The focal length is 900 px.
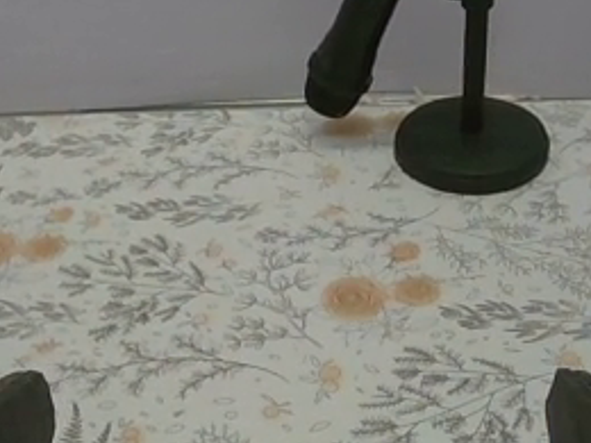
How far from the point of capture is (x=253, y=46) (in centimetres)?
76.0

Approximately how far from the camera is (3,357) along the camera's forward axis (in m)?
0.541

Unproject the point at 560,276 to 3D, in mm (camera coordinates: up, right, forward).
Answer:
(-35, 168, 564)

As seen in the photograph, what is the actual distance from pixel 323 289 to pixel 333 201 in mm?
95

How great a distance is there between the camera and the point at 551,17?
2.384 feet

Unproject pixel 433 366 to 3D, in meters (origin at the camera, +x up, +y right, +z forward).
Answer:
(-0.084, 0.079, 0.511)

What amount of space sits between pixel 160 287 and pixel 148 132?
7.64 inches

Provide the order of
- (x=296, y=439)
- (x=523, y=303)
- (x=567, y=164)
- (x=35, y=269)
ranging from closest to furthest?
(x=296, y=439) < (x=523, y=303) < (x=35, y=269) < (x=567, y=164)

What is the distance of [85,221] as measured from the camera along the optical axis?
0.645 meters

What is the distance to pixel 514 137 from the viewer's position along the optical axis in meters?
0.666

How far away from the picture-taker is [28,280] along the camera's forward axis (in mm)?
598

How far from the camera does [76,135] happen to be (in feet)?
2.430

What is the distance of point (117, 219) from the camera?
0.645m

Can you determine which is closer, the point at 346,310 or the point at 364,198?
the point at 346,310

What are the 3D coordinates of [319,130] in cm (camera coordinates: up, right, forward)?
(7.2, 1.9, 72.1)

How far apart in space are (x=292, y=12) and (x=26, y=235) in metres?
0.280

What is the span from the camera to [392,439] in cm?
47.1

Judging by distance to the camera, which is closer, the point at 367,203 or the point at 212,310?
the point at 212,310

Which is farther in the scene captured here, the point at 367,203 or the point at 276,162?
the point at 276,162

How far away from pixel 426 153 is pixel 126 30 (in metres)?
0.280

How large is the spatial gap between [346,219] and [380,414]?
177 mm

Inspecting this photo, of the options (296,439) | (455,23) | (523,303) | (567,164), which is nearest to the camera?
(296,439)

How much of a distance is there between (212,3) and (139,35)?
7.0 cm
